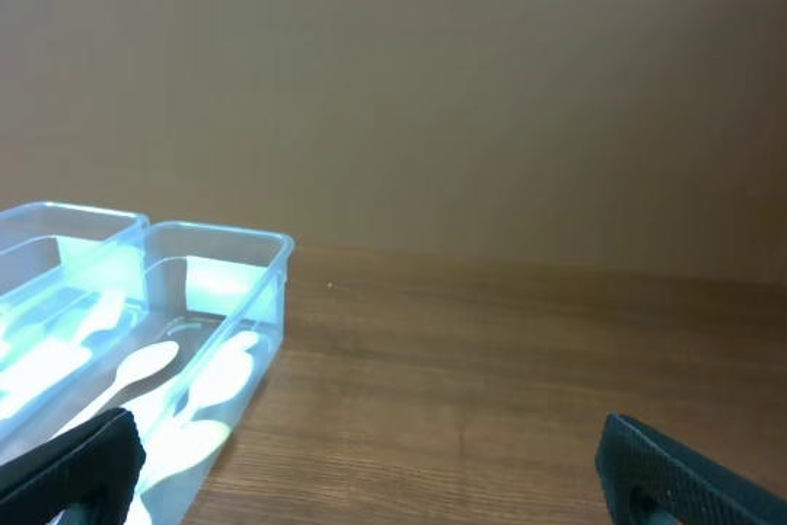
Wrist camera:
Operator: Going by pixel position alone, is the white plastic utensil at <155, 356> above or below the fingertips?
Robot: above
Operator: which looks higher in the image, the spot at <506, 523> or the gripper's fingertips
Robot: the gripper's fingertips
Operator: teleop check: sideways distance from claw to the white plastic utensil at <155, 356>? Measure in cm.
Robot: left by 18.2
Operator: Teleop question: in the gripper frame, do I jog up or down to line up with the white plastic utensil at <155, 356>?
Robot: down
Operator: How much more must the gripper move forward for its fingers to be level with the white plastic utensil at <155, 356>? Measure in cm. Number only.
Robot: 25.5
